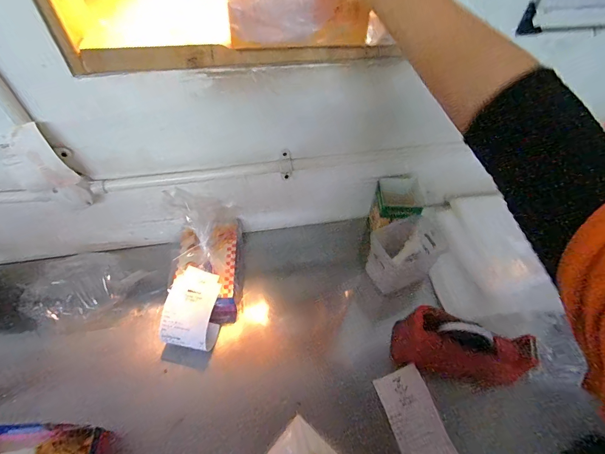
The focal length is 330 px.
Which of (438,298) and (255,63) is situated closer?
(255,63)

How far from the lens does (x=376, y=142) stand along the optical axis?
60.4cm

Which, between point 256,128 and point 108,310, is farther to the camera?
point 108,310

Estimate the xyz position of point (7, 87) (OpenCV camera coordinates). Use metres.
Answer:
(-0.377, -0.179, 0.417)

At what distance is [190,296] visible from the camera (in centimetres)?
55.2

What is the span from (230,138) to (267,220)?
21.4 centimetres

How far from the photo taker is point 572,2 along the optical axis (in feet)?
1.51

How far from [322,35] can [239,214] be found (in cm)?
37.3

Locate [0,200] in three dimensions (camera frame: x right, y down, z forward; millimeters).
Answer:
(-486, -43, 523)

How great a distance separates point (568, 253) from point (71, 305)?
0.70 m

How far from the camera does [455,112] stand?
28.9cm

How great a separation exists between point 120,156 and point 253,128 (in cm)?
22.4

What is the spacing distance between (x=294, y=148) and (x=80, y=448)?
21.31 inches

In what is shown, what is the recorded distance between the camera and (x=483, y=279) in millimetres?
666

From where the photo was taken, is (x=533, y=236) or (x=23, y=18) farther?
(x=23, y=18)

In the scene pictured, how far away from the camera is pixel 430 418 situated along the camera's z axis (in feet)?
1.64

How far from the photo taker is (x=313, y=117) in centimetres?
54.4

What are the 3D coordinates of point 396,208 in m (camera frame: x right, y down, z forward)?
(0.188, -0.037, 0.650)

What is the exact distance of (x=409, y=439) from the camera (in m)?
0.49

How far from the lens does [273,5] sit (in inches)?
14.70

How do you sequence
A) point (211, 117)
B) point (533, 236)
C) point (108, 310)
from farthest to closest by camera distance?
point (108, 310), point (211, 117), point (533, 236)

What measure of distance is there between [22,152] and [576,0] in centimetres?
80.7

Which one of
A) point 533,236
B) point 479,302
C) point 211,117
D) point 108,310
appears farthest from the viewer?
point 479,302
